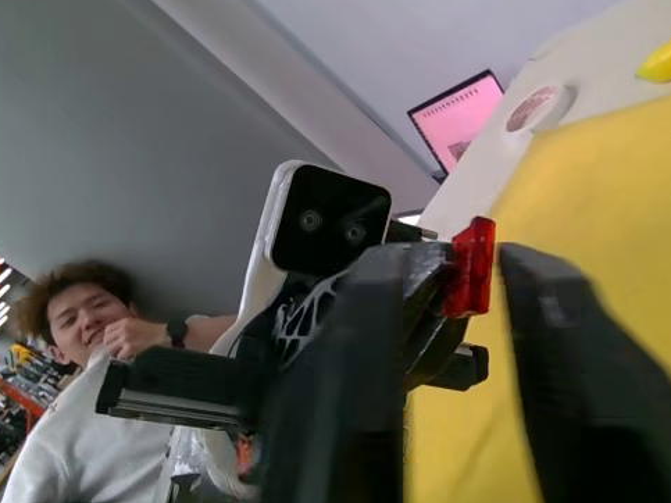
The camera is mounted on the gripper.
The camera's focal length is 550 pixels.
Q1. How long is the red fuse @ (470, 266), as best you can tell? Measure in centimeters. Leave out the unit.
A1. 1.8

